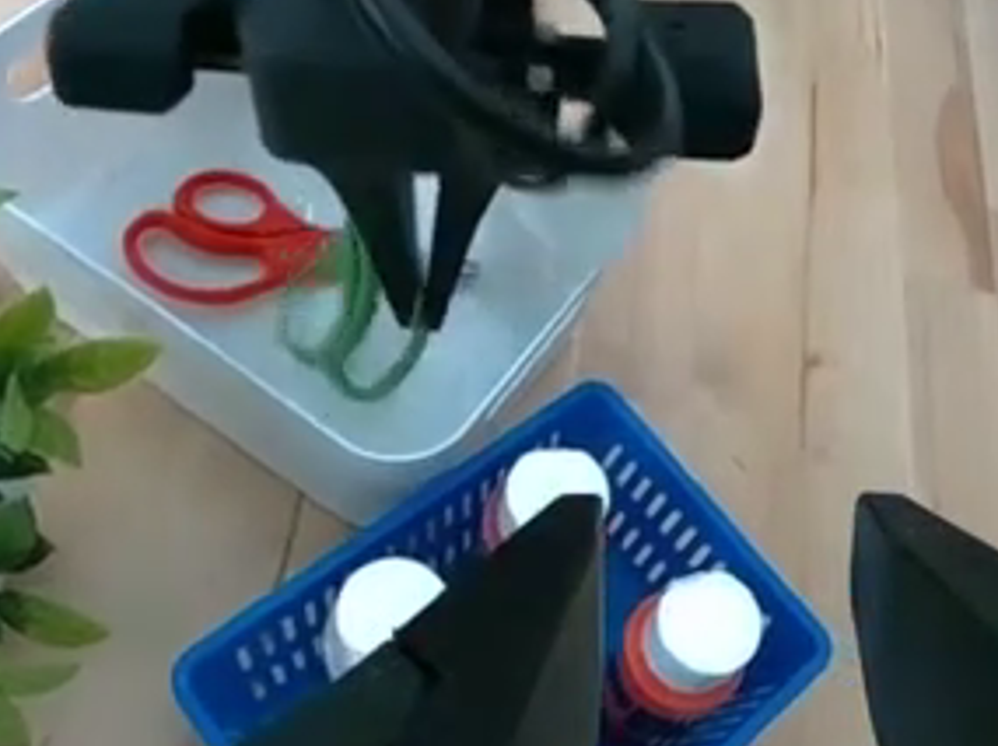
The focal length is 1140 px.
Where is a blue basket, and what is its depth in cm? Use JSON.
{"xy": [246, 674], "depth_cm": 30.4}
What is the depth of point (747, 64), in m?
0.302
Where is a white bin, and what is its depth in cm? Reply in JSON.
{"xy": [89, 166], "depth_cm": 39.9}
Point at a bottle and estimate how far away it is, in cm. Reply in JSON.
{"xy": [688, 646], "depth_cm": 28.1}
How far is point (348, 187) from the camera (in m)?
0.318
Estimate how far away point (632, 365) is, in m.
0.433
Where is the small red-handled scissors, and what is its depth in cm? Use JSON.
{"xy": [278, 239], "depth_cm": 40.5}
